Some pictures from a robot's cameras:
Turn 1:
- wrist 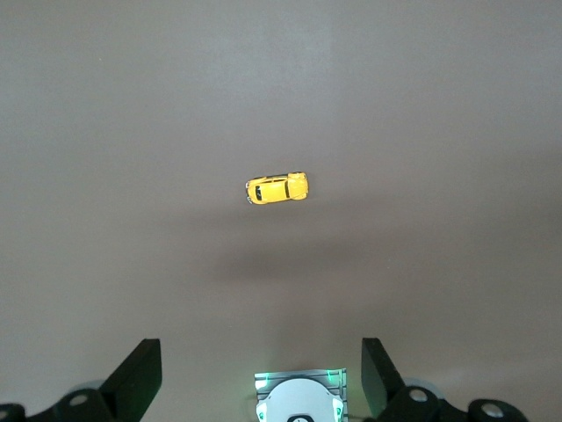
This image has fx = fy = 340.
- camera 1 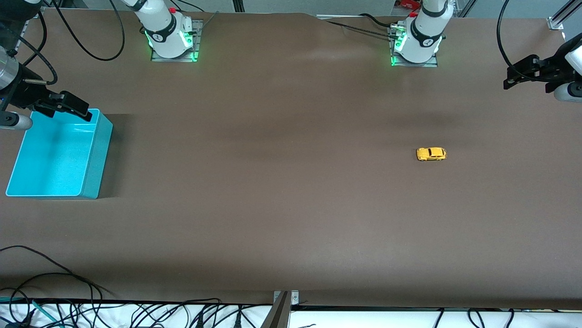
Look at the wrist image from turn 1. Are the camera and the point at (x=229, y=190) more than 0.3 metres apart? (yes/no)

Yes.

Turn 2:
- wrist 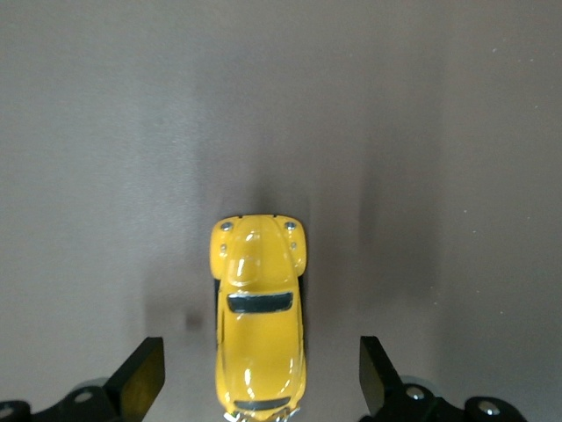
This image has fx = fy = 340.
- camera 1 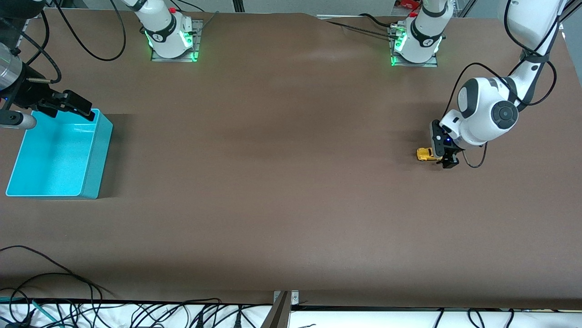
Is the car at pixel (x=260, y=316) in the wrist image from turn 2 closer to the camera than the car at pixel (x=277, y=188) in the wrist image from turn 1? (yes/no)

Yes.

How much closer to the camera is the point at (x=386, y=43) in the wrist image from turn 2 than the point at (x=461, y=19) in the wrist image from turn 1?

0.364 metres.

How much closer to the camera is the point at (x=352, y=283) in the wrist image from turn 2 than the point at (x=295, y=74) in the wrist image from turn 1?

0.376 metres.

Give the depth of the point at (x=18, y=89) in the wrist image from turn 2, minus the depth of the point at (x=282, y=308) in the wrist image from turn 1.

-0.515 metres.

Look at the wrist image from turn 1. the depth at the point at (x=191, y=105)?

Approximately 0.575 metres.

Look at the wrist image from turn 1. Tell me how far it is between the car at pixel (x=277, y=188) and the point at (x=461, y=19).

Approximately 0.405 metres.

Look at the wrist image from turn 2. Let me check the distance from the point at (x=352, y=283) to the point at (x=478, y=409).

Approximately 0.096 metres.

